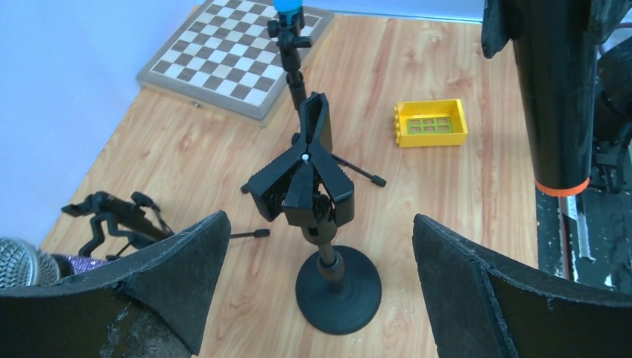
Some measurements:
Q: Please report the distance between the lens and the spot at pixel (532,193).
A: 0.449 m
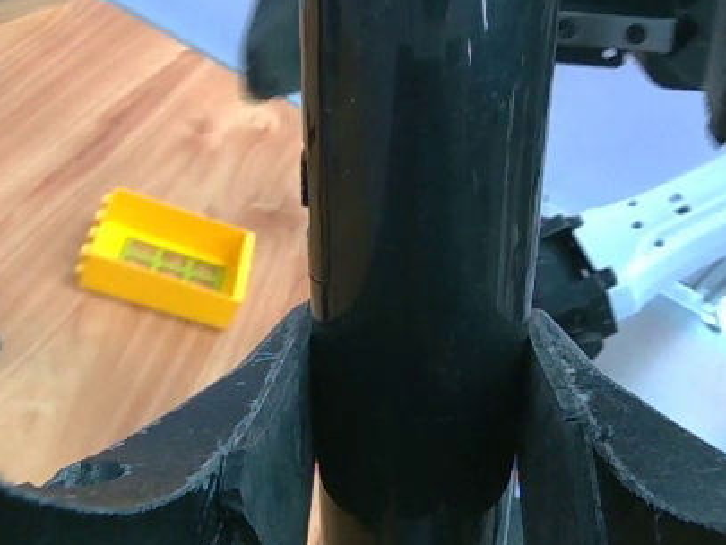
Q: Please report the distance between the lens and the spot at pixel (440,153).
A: 0.101 m
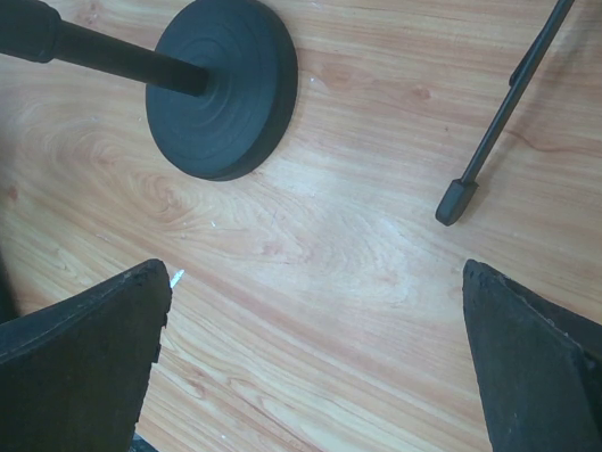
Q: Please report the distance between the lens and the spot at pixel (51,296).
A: 0.405 m
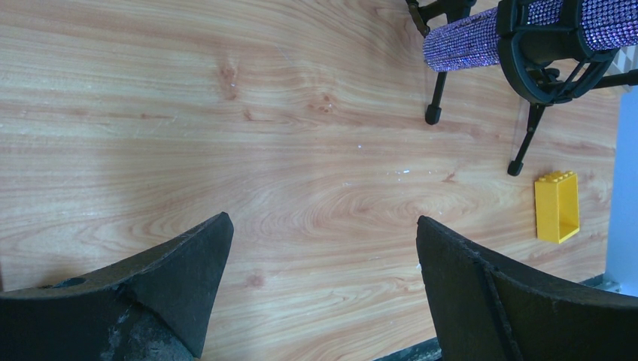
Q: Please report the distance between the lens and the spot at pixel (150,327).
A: 0.081 m
